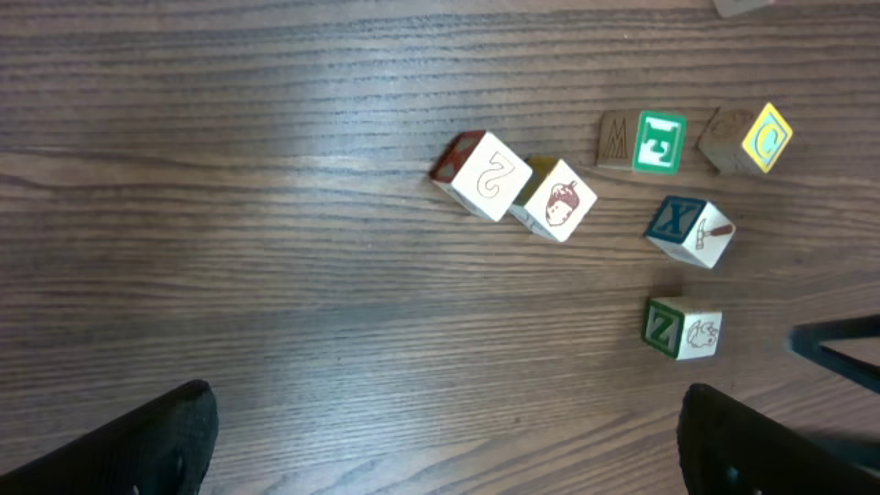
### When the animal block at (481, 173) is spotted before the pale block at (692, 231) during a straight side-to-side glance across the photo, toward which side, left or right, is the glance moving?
Right.

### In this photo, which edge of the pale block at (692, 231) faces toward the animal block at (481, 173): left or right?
Left.

